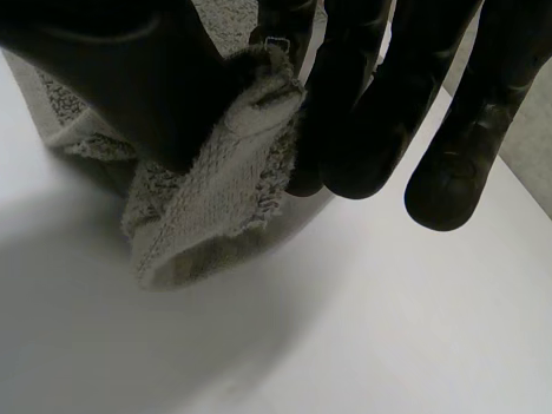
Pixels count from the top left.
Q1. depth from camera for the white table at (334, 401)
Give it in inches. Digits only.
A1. 7.1

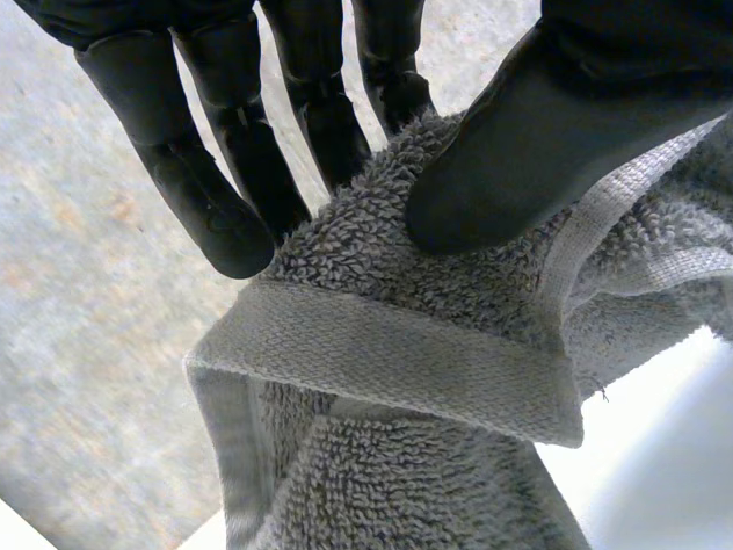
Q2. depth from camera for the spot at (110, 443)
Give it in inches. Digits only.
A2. 23.4

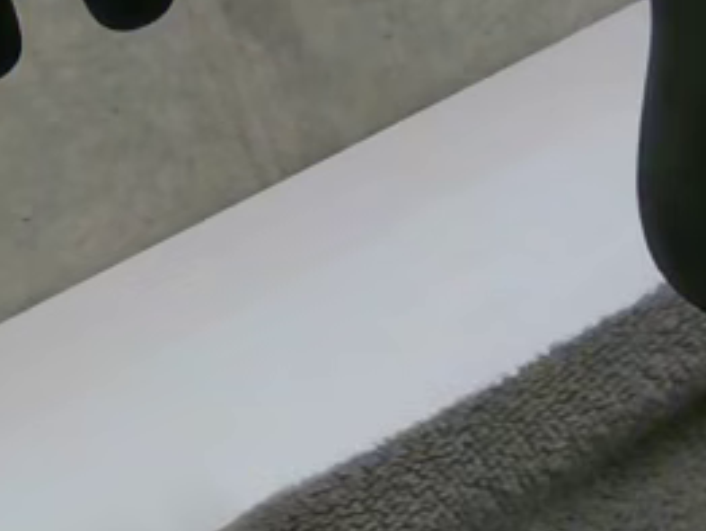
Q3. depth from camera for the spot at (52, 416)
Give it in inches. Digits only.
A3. 18.0

